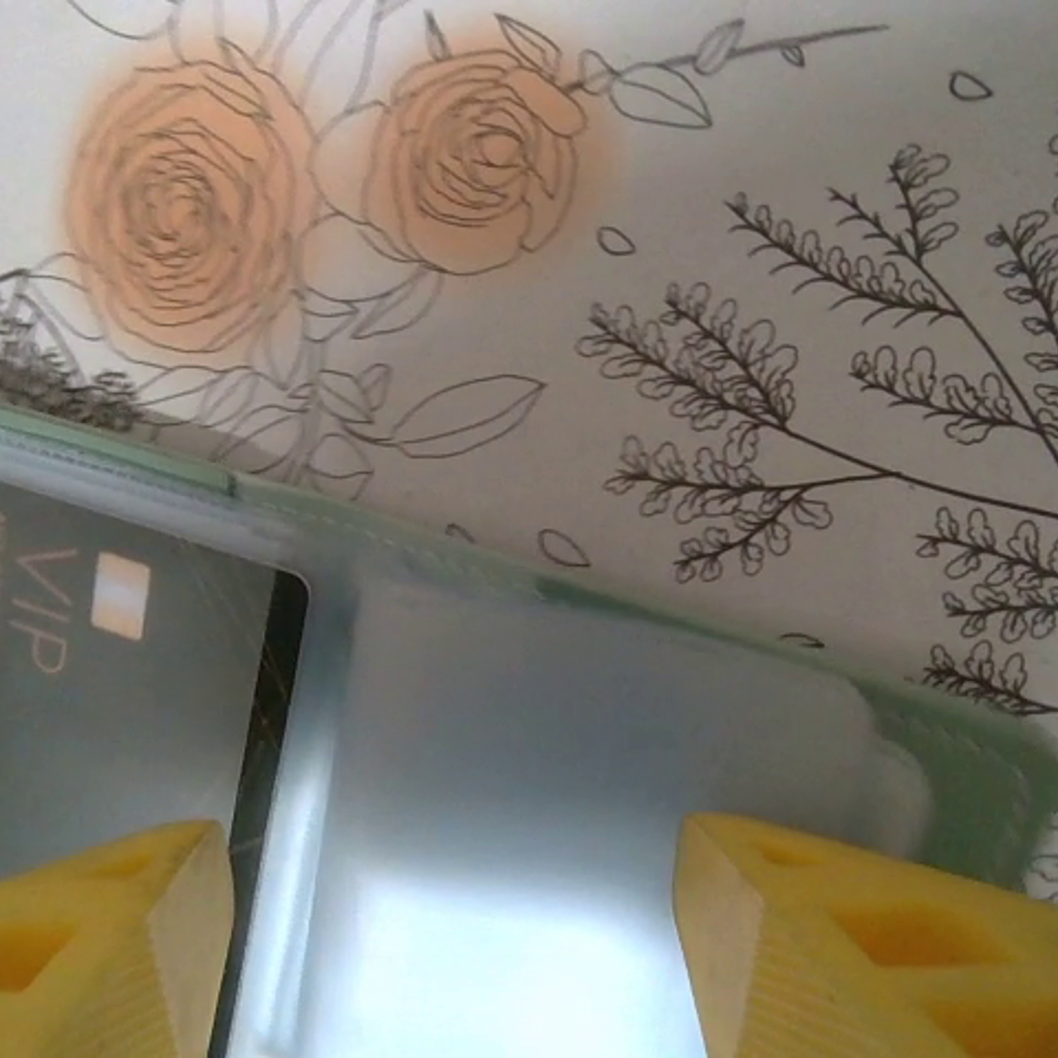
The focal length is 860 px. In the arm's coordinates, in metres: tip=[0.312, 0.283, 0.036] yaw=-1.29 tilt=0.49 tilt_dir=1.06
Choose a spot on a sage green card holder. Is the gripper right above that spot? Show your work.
Sage green card holder: at (452, 743)
Going straight down, the gripper lands at: (487, 811)
Error right in the image ≈ -0.005 m
Error up in the image ≈ 0.008 m
Image right, in the arm's axes = (cos(yaw), sin(yaw)) = (cos(-1.29), sin(-1.29)) = (0.277, -0.961)
Image up, in the arm's axes = (-sin(yaw), cos(yaw)) = (0.961, 0.277)
Move = error right × image right + error up × image up = -0.005 × (0.277, -0.961) + 0.008 × (0.961, 0.277) = (0.006, 0.007) m
Goal = tip + move = (0.312, 0.283) + (0.006, 0.007) = (0.318, 0.290) m
Distance to move = √(0.006² + 0.007²) = 0.009 m
Lined up (within 0.02 m)? 0.009 < 0.02, so yes
